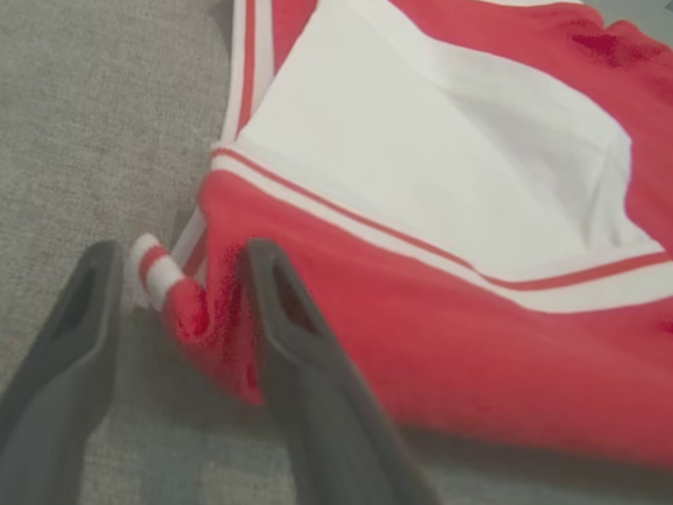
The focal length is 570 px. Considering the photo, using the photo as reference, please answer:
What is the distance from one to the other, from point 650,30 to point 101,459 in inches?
16.21

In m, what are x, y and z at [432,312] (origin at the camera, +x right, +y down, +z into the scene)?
(0.022, 0.014, 0.147)

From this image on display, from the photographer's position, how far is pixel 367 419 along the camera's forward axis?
0.249 ft

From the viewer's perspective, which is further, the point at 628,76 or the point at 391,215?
the point at 628,76

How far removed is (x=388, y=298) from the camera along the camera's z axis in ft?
0.475

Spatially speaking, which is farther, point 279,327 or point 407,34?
point 407,34

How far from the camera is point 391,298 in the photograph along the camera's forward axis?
0.145 meters

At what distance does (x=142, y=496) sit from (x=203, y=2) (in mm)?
164

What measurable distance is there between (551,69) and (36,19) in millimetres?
214

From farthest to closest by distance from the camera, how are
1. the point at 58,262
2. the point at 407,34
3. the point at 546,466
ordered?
1. the point at 407,34
2. the point at 546,466
3. the point at 58,262

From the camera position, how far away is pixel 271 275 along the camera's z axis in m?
0.097

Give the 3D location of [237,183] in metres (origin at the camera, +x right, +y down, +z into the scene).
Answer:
(-0.025, -0.017, 0.144)

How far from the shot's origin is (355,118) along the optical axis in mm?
190

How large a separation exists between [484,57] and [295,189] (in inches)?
4.32

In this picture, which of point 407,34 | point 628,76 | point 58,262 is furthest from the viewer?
point 628,76

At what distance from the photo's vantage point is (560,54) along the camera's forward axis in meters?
0.282

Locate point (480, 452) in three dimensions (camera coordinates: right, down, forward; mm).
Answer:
(35, 50, 156)

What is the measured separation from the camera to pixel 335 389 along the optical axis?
0.079 m

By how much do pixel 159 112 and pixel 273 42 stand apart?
5.6cm

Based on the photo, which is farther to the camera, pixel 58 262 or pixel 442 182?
pixel 442 182

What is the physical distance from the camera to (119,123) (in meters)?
0.150

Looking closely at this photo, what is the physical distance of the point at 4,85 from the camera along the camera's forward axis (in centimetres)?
13.8

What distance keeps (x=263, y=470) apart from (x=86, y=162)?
0.087m
